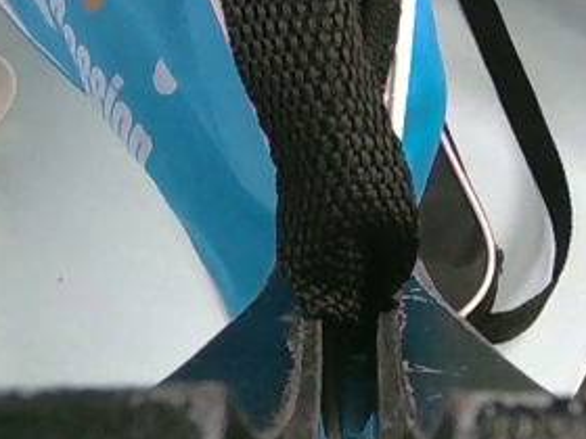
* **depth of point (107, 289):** 39.8 cm
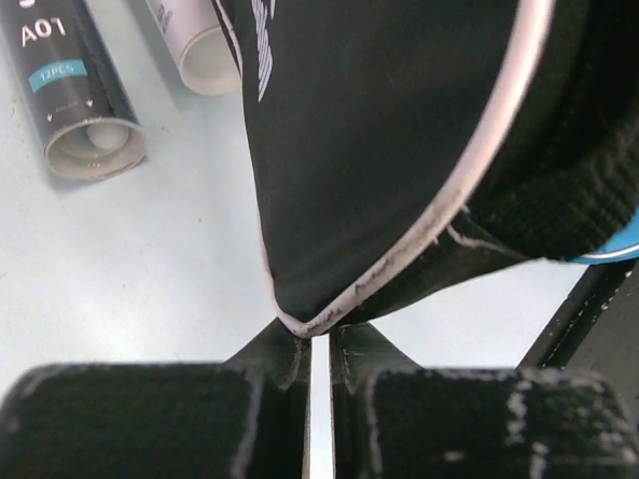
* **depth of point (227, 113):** 34.2 cm
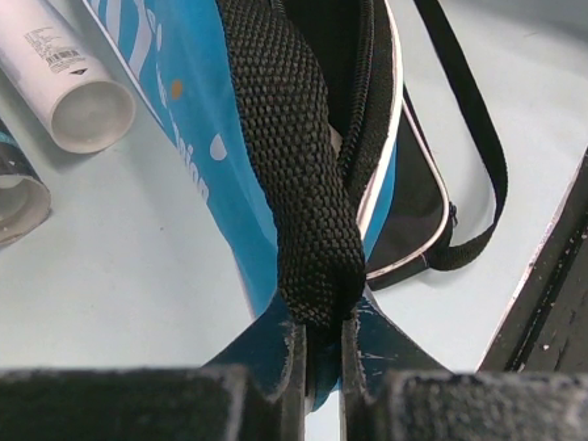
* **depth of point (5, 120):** 44.8 cm
